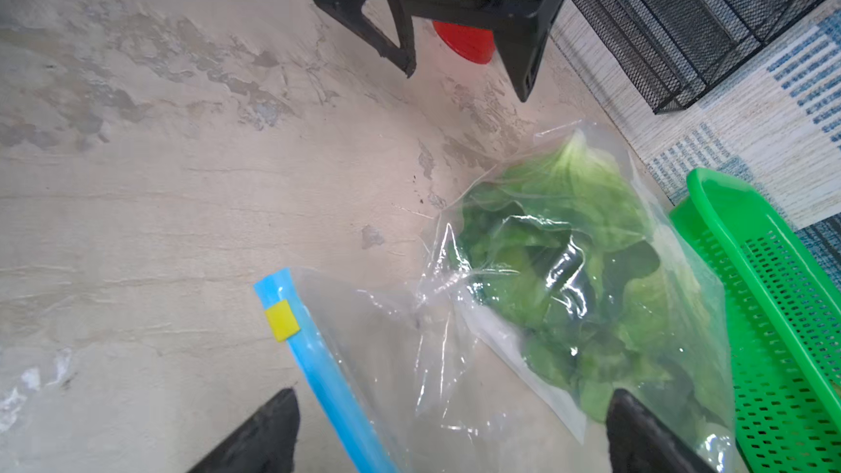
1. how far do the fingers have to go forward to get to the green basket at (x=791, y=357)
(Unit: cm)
14.1 cm
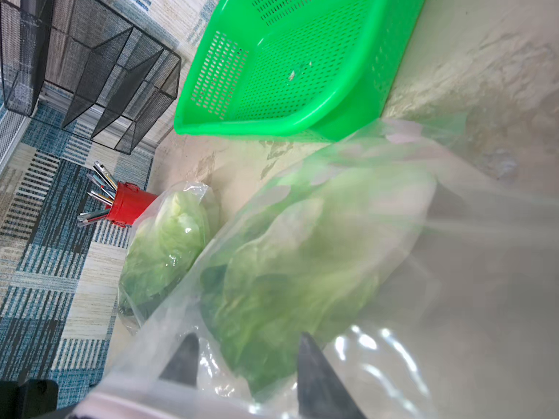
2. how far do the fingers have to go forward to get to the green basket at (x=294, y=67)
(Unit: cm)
36.7 cm
